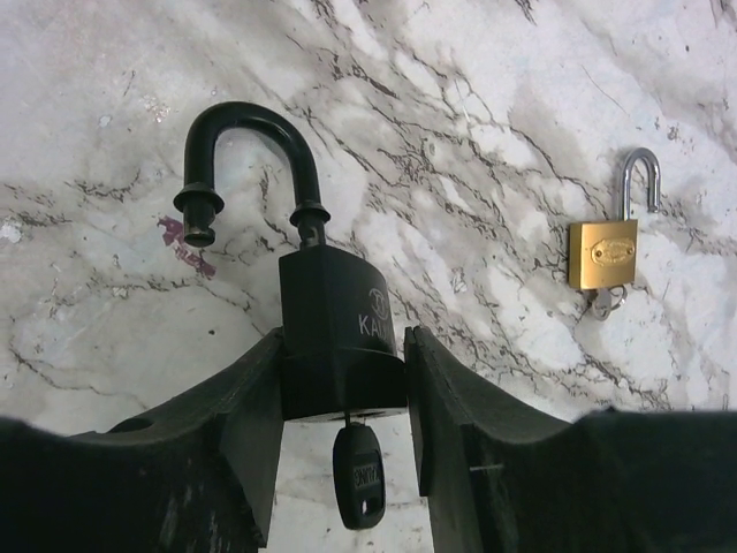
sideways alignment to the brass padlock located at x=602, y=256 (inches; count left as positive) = -4
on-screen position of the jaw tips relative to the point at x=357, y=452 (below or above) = above
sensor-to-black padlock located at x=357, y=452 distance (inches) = 5
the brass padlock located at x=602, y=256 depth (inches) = 8
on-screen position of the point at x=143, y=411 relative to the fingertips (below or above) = below
